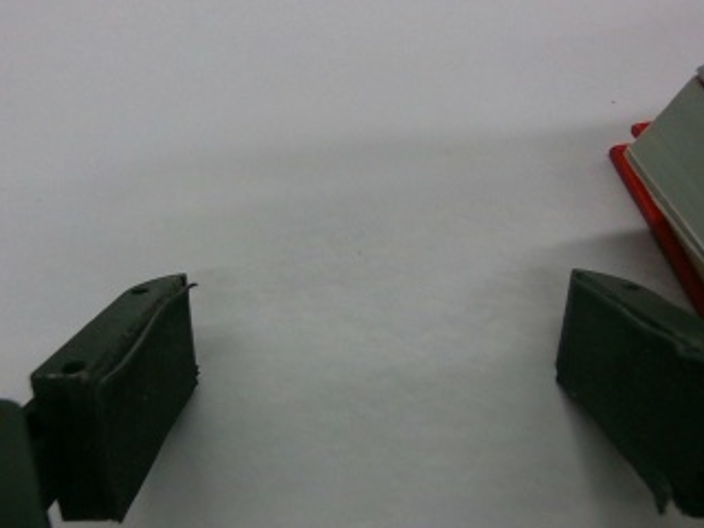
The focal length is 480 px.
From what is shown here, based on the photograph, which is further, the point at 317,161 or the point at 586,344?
the point at 317,161

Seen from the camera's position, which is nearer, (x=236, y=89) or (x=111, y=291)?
(x=111, y=291)

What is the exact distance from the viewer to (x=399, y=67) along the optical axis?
14.6cm

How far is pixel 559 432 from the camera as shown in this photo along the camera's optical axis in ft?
0.314

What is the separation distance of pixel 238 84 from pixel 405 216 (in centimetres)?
6.8

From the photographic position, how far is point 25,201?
0.407 ft

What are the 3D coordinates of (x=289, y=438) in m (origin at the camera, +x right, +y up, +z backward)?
(-0.013, -0.035, -0.095)

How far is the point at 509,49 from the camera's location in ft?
0.491

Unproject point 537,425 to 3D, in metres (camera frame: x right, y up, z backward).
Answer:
(0.037, -0.032, -0.096)

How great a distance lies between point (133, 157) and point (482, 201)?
0.095 m

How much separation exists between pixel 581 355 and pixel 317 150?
83 millimetres

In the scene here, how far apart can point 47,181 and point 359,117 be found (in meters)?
0.088

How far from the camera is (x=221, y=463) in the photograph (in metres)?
0.093

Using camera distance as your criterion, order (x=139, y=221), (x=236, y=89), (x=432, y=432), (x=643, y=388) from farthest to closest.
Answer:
(x=236, y=89), (x=139, y=221), (x=432, y=432), (x=643, y=388)

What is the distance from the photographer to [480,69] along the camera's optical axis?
14.6cm

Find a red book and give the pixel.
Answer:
[656,221]

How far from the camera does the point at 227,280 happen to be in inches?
4.42

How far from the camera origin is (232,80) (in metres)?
0.145
